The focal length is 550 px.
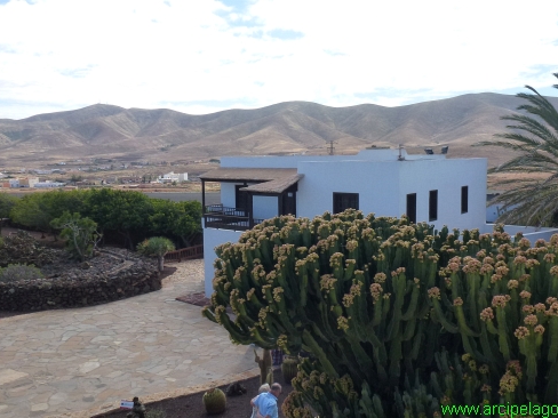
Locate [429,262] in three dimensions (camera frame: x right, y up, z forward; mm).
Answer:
(1702, -602, 6163)

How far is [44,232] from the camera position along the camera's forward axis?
93.5ft

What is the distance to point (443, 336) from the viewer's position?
265 inches

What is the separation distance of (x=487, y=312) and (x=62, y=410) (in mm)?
8562

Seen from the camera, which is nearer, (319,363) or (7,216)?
(319,363)

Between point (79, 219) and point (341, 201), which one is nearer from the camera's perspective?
point (341, 201)

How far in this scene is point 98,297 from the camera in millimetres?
18535

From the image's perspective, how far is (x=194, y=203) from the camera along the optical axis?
28.2m

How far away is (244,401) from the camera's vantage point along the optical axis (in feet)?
33.9

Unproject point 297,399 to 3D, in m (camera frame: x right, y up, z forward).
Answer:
(0.27, -2.68, 7.75)

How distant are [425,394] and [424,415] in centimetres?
22

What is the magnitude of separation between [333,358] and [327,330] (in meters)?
0.74

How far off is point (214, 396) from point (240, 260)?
3.24m

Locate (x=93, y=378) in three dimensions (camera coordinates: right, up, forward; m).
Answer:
(-4.00, -3.66, 12.03)

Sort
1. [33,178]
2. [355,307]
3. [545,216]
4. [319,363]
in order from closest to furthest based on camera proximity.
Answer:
[355,307], [319,363], [545,216], [33,178]

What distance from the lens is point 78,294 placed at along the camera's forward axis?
59.8ft

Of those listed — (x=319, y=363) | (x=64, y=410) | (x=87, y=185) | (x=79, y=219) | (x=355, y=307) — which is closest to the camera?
(x=355, y=307)

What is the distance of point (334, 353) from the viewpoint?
720 centimetres

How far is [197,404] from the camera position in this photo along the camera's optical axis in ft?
33.5

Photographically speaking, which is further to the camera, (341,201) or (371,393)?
(341,201)

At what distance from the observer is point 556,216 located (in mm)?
16904

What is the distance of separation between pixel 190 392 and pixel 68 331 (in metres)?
6.23

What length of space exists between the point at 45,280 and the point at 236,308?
13541 mm
